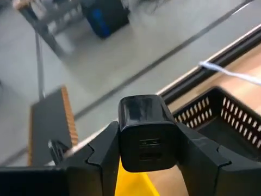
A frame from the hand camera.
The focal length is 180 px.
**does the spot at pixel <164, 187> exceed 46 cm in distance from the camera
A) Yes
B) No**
B)

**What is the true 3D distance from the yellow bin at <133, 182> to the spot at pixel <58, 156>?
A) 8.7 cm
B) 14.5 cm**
B)

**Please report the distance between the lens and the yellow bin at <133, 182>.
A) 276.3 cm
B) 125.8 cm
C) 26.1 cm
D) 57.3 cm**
C)

